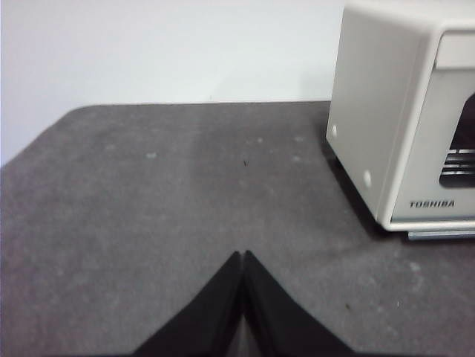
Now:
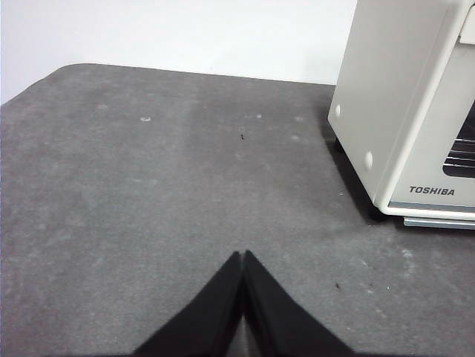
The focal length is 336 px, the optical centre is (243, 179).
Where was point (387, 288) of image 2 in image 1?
[397, 304]
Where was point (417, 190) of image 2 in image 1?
[417, 205]
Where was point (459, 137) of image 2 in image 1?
[452, 148]
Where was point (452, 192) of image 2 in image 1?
[452, 203]
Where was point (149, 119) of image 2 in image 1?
[155, 155]
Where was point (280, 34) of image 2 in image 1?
[273, 59]
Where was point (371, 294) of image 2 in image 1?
[382, 312]
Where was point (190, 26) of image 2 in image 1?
[187, 61]
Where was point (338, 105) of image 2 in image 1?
[334, 126]
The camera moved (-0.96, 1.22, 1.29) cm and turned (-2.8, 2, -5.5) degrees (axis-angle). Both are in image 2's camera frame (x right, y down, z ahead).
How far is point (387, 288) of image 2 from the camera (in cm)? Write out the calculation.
Same point in image 1: (397, 304)
Lens distortion: small
Without the rotation = (397, 304) rotated by (2.8, -2, 5.5) degrees = (369, 297)
Shift in x = 369 − 387 = -18 px
Pixels from centre = 369 − 243 = 126 px
Depth = (focal length × move right − pixels from centre × move ahead) / shift = (336 × (-0.96) − 126 × 1.29) / (-18) = (-322.56 − 162.54) / (-18) = -485.1 / (-18) = 27.0 cm
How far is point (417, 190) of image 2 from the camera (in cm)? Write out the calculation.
Same point in image 1: (417, 205)
Lens distortion: small
Without the rotation = (417, 205) rotated by (2.8, -2, 5.5) degrees = (399, 204)
Shift in x = 399 − 417 = -18 px
Pixels from centre = 399 − 243 = 156 px
Depth = (focal length × move right − pixels from centre × move ahead) / shift = (336 × (-0.96) − 156 × 1.29) / (-18) = (-322.56 − 201.24) / (-18) = -523.8 / (-18) = 29.1 cm
